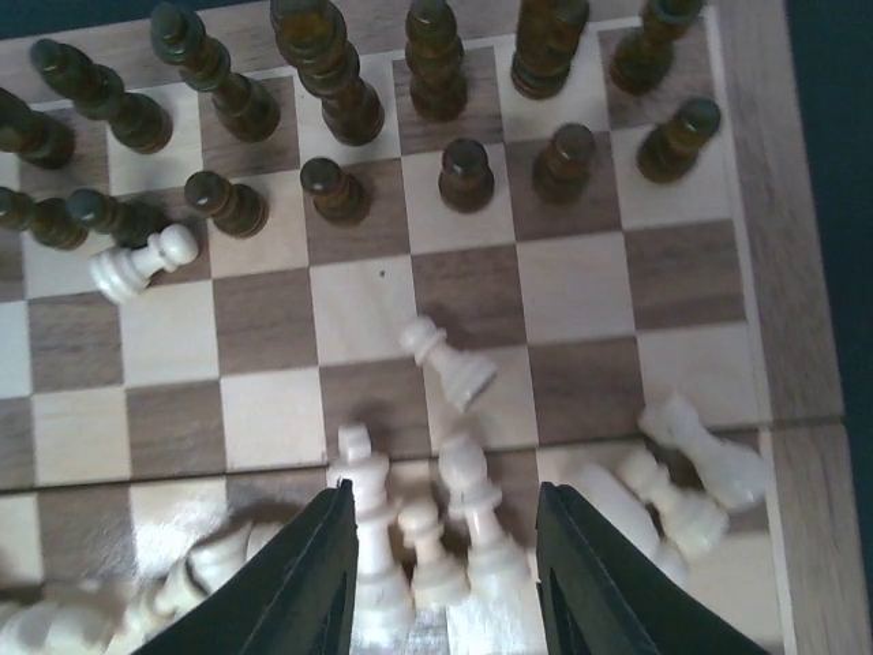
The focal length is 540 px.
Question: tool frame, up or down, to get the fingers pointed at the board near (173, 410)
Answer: Down.

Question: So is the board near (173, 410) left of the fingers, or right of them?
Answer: Left.

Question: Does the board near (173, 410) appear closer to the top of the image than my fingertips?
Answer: Yes.

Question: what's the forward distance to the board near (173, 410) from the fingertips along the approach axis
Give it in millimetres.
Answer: 61 mm.

